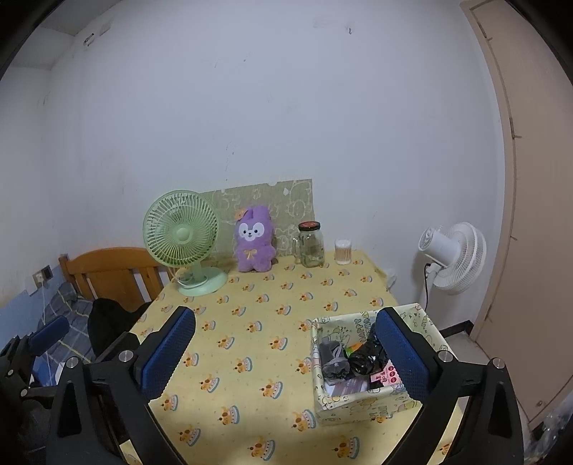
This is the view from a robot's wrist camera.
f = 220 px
Supposing the image were spun a quarter turn twice, would the white fan near <456, 250> lie to the left or right of the purple plush? left
If I drag the white fan near <456, 250> straight toward the purple plush, which way does it move in the image, right or left? left
